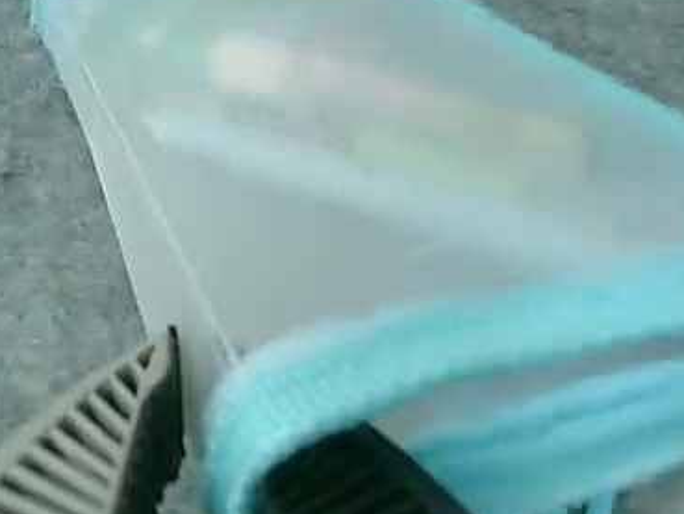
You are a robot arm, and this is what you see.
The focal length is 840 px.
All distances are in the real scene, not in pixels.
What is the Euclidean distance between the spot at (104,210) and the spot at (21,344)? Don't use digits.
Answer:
two inches
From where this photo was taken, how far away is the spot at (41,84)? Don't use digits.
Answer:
ten inches
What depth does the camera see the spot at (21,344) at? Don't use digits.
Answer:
eight inches
